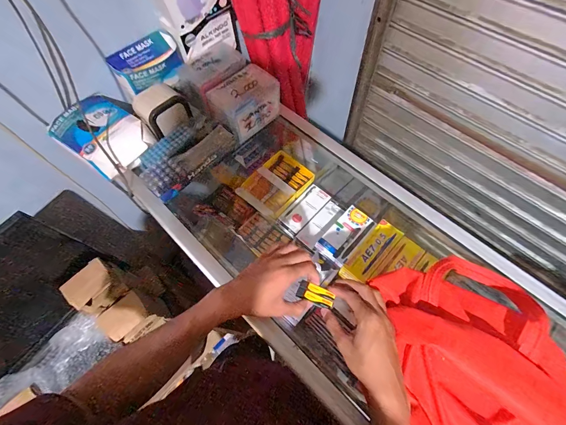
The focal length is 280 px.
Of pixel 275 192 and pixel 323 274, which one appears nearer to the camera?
pixel 323 274

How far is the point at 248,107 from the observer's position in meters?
0.546

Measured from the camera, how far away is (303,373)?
1.335ft

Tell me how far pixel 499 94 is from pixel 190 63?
26.76 inches

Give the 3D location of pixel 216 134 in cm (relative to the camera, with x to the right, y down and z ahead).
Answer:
(-13.2, -15.5, 55.7)

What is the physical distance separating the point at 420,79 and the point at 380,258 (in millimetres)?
482

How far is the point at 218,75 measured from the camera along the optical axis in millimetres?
567

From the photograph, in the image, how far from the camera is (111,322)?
27.25 inches

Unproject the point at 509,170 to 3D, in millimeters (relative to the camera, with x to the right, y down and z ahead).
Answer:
(577, -106, 713)

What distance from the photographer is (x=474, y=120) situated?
0.690 m

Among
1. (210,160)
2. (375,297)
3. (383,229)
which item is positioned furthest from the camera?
(383,229)

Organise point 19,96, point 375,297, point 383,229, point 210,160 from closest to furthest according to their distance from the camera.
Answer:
point 375,297 < point 210,160 < point 383,229 < point 19,96

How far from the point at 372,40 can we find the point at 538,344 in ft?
2.374

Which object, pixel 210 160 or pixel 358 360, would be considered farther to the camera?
pixel 210 160

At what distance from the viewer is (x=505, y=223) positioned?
2.722 ft

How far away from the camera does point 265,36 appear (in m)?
0.590

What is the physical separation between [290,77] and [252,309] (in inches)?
21.28

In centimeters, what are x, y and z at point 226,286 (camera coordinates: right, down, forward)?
(-8.2, 10.7, 40.8)

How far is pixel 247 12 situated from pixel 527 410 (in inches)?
29.21

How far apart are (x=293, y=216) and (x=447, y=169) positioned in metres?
0.510

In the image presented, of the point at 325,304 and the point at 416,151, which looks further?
the point at 416,151

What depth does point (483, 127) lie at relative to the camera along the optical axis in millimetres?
684

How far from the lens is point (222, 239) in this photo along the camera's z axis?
2.453ft
